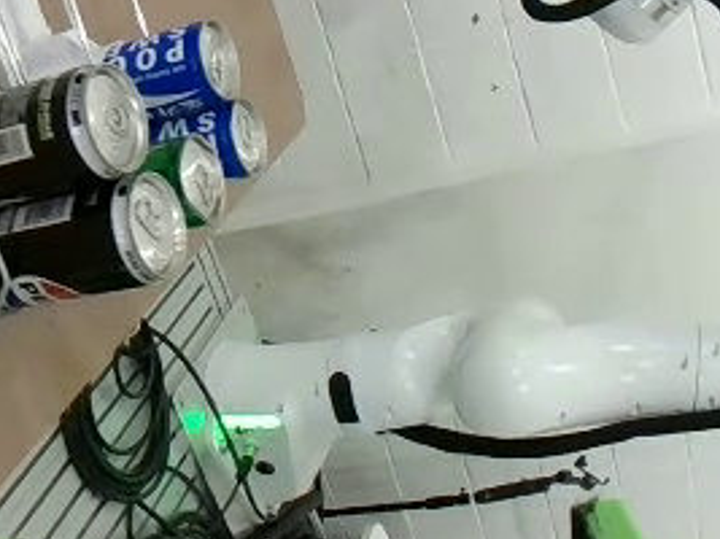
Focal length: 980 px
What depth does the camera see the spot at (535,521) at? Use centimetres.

250.5 centimetres

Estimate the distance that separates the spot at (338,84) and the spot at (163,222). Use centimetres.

167.8 centimetres

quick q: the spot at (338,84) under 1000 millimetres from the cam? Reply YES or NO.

NO

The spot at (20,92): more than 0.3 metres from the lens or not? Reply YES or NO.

YES

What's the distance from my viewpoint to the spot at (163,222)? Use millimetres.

472 millimetres

